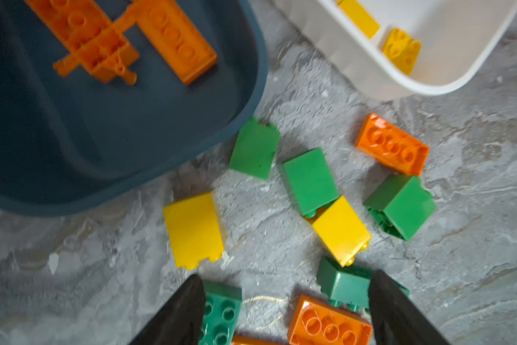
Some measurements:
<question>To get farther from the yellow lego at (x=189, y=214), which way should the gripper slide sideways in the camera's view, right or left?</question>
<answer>right</answer>
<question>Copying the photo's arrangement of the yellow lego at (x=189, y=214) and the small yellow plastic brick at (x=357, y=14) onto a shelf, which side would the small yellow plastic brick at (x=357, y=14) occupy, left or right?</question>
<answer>right</answer>
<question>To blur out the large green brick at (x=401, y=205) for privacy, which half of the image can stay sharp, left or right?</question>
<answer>left</answer>
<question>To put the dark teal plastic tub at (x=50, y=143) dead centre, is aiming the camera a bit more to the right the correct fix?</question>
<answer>no</answer>
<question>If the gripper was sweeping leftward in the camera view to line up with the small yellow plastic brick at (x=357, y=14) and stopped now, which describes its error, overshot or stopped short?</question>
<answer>overshot</answer>
